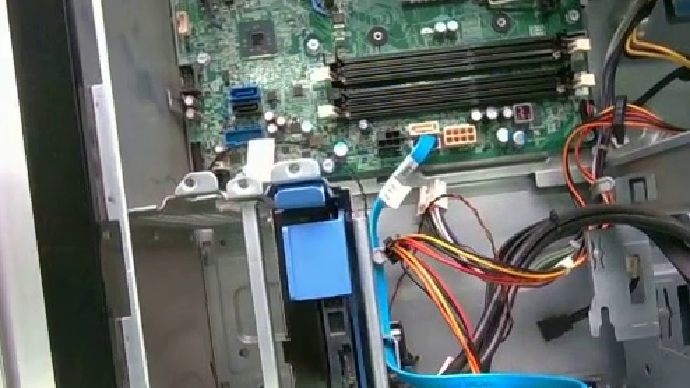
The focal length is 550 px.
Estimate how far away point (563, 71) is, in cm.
32.1
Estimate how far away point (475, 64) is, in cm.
32.5
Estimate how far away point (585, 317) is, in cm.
34.7
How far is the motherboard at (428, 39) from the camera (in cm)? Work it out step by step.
Actual span ≈ 23.8 cm
Opposite edges: (178, 39), (581, 39)
Span in pixels = 581 - 178 = 403 px
Distance = focal length * actual span / span in pixels = 550 * 23.8 / 403 = 32.5 cm
